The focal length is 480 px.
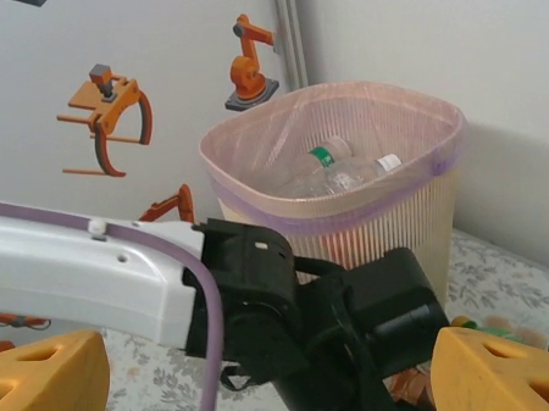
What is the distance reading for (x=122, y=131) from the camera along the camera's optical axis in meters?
0.78

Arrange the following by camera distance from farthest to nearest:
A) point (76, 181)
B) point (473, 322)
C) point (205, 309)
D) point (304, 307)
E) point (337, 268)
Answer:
point (76, 181), point (473, 322), point (337, 268), point (304, 307), point (205, 309)

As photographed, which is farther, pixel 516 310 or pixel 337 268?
pixel 516 310

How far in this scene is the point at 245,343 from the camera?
277 millimetres

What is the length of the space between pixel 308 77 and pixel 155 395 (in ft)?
2.12

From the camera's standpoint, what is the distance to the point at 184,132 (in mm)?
849

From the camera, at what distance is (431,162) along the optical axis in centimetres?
43.4

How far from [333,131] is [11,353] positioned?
0.59m

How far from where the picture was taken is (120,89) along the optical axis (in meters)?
0.75

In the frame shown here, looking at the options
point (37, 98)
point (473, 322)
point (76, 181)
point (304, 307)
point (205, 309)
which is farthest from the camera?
point (76, 181)

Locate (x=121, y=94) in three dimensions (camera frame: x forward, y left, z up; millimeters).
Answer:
(756, 245, 178)

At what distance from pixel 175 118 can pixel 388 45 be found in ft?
1.26

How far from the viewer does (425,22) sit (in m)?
0.72

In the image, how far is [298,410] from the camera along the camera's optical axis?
1.046 ft

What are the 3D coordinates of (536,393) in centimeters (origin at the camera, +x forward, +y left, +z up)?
(7.1, -3.8, -2.7)

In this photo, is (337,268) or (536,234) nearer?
(337,268)

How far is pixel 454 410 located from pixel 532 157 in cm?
68.3

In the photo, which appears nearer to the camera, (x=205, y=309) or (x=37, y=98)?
(x=205, y=309)

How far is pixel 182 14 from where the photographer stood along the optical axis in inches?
30.34

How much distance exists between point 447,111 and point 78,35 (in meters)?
0.53

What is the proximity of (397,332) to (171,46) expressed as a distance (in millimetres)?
640

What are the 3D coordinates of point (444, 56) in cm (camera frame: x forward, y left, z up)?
(71.5, -25.7, 22.5)

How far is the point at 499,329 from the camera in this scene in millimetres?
620
